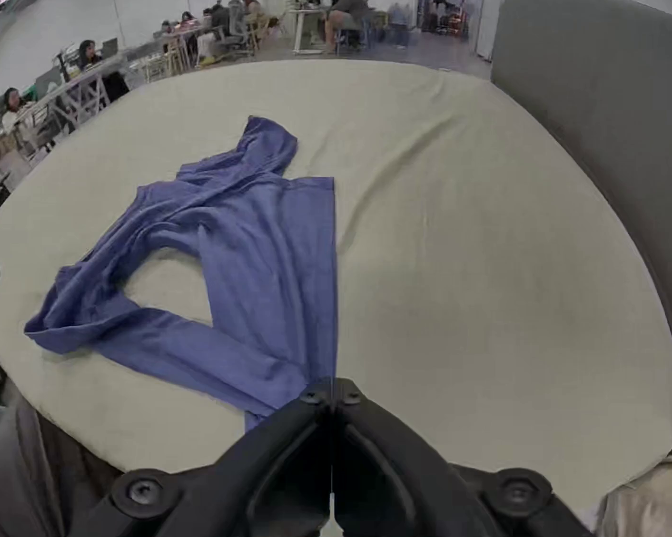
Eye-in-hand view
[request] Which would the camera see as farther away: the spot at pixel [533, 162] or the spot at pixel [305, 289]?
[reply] The spot at pixel [533, 162]
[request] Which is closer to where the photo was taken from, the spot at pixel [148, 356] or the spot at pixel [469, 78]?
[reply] The spot at pixel [148, 356]
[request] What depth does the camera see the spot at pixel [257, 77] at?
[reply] 83.8 cm
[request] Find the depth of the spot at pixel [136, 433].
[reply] 18.7 cm
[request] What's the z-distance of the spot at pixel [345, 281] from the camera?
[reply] 29.6 cm
